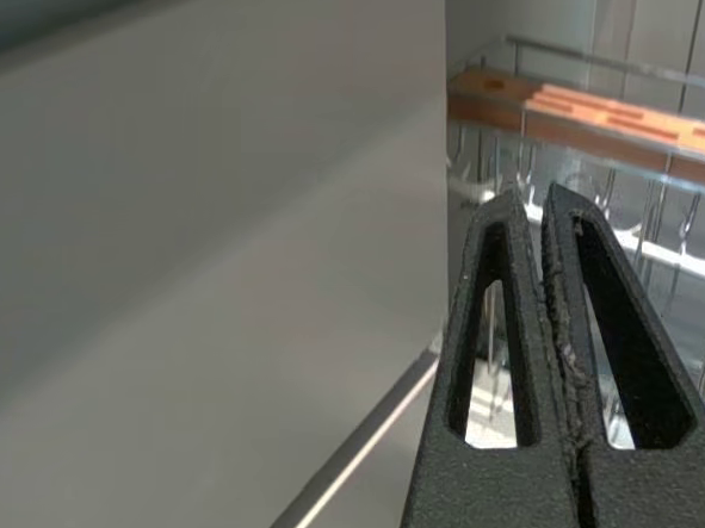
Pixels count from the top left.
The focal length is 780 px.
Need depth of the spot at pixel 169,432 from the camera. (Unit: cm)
40.6 cm

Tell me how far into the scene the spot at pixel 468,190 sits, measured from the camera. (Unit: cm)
65.9 cm

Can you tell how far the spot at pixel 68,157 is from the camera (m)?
0.309 m

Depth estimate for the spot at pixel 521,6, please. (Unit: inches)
29.3 in

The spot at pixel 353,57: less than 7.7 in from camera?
No

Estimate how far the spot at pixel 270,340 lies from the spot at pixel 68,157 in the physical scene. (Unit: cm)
17.1 cm

